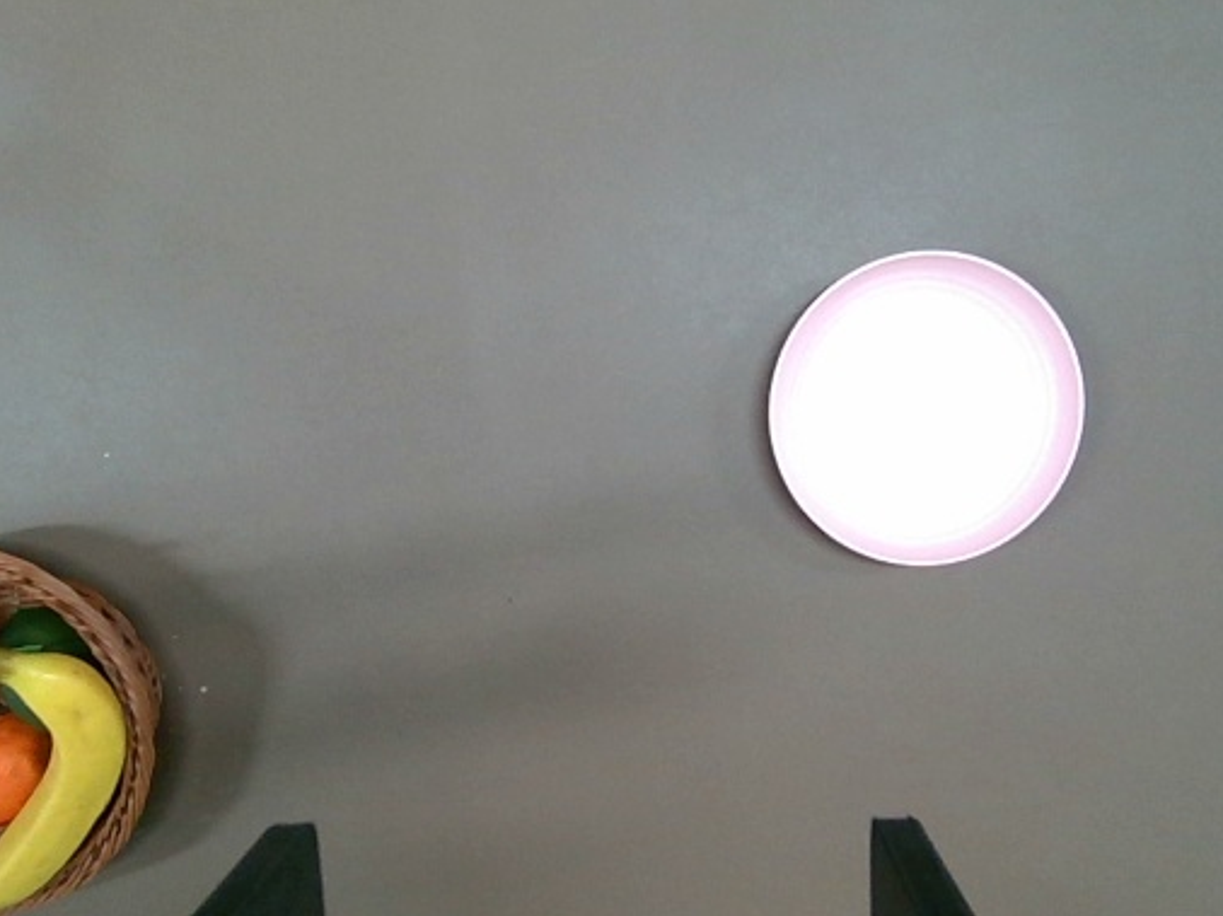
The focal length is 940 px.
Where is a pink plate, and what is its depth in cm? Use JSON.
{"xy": [929, 378], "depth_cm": 59.3}
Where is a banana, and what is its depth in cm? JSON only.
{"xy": [68, 697], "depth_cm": 52.9}
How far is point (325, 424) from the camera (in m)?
0.62
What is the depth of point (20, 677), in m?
0.52
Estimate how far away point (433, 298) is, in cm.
60.5
